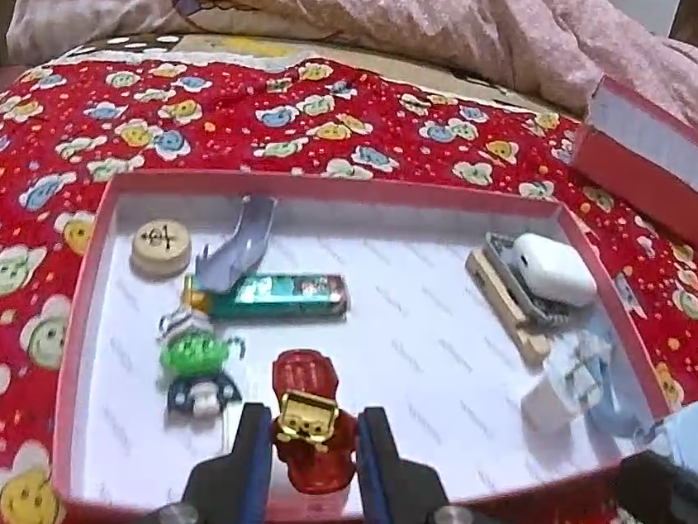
the wooden disc at (161, 245)_width:
3 centimeters
